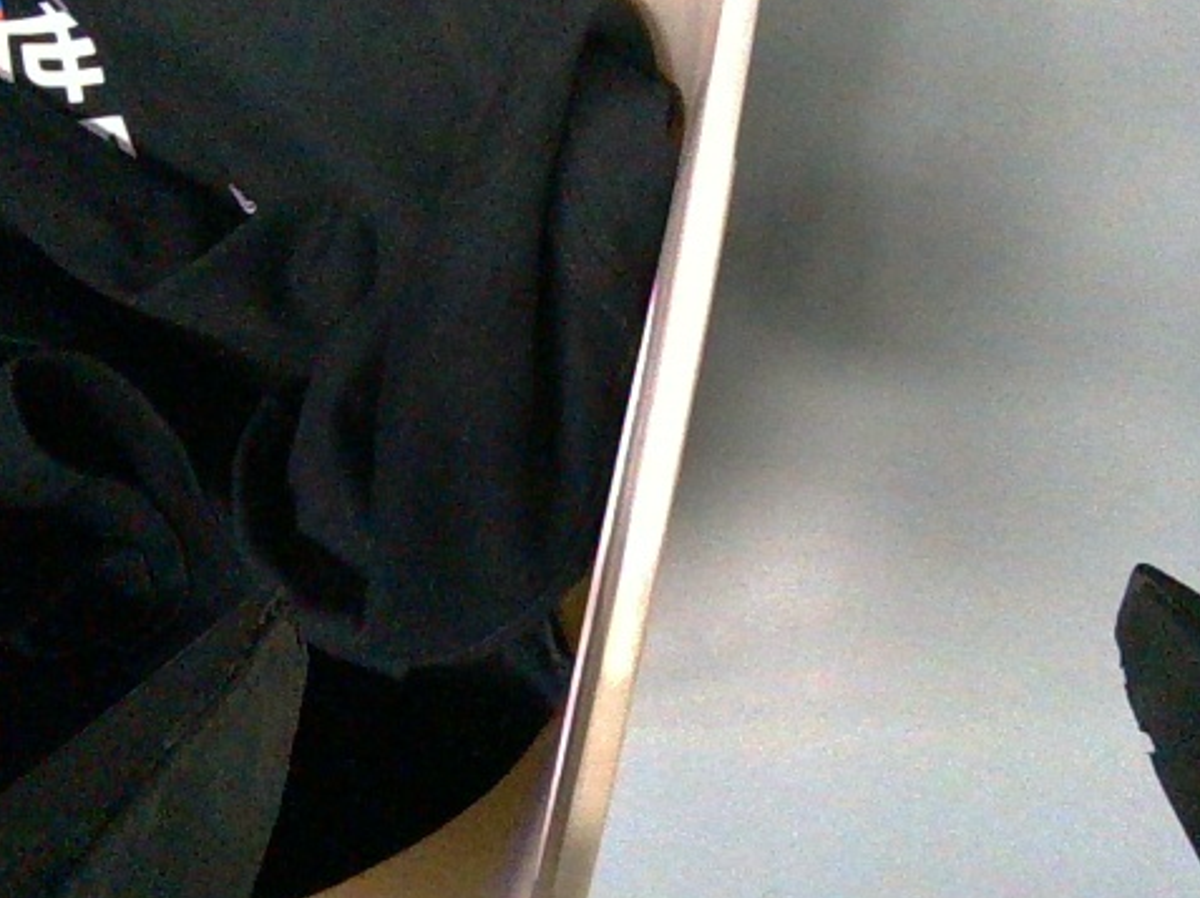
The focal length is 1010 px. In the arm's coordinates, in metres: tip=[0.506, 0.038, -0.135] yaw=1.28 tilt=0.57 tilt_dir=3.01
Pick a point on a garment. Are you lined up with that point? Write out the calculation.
Garment: pixel (250, 265)
Where the gripper would land: (689, 479)
Gap right in the image: about -0.117 m
Gap up in the image: about 0.058 m
Image right, in the arm's axes = (cos(yaw), sin(yaw)) = (cos(1.28), sin(1.28)) = (0.287, 0.958)
Image up, in the arm's axes = (-sin(yaw), cos(yaw)) = (-0.958, 0.287)
Move = gap right * image right + gap up * image up = -0.117 * (0.287, 0.958) + 0.058 * (-0.958, 0.287) = (-0.089, -0.095) m
Goal = tip + move = (0.506, 0.038) + (-0.089, -0.095) = (0.417, -0.057) m
Distance to move = sqrt((-0.089)^2 + (-0.095)^2) = 0.130 m
Lined up (within 0.02 m)? 0.130 >= 0.02, so no
